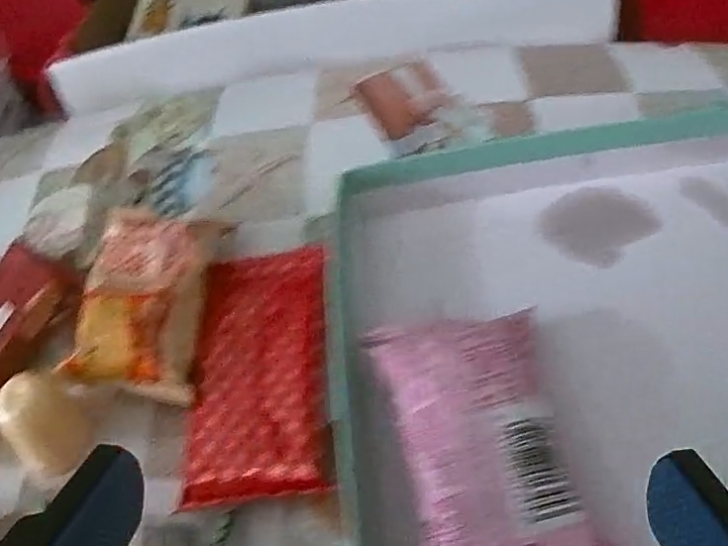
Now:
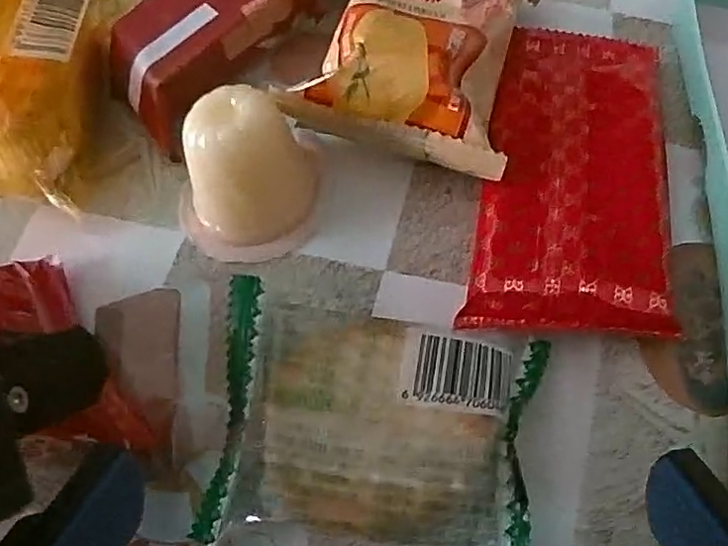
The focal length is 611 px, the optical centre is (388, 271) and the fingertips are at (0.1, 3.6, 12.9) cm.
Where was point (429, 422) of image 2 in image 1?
out of view
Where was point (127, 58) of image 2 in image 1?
out of view
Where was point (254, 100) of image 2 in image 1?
[31, 384]
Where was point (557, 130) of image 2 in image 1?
[240, 348]
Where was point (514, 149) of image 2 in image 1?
[210, 373]
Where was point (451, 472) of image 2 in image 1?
out of view
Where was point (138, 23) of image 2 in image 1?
out of view
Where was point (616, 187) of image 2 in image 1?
[278, 386]
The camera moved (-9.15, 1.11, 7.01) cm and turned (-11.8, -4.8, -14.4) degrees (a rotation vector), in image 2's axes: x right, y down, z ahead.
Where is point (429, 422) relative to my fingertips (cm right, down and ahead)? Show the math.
In image 1: out of view, so can't triangulate
Depth ≈ 12.8 cm
Right of the camera = (x - centre x) * depth / focal length = (429 - 388) * 12.8 / 611 = 0.9 cm
Down from the camera = (y - centre y) * depth / focal length = (422 - 271) * 12.8 / 611 = 3.2 cm
Offset = (right, down, depth) - fingertips = (0.9, 3.2, 12.8) - (0.1, 3.6, 12.9) = (0.8, -0.4, -0.1) cm
Would the fingertips close on that exact spot? yes
